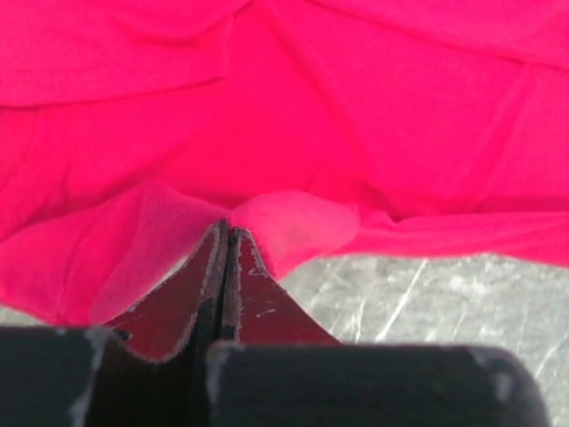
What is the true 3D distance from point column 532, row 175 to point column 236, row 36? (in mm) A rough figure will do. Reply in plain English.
About 329 mm.
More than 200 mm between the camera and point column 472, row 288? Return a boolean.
true
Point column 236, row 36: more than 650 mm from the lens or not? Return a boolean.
false
